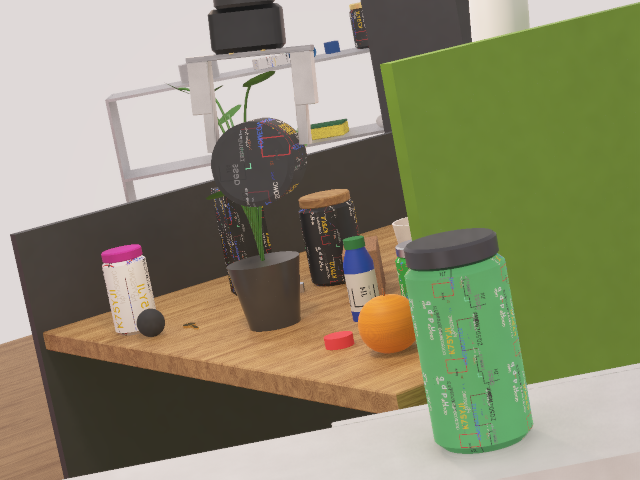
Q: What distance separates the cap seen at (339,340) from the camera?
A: 7.2 ft
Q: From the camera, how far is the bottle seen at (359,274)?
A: 7.6 ft
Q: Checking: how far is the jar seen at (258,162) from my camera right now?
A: 5.6 ft
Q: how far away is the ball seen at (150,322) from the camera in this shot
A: 8.2 ft
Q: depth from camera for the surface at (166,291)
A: 9.3 ft
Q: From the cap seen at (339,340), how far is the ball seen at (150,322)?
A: 1.3 ft
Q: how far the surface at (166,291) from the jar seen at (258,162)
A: 3.8 ft
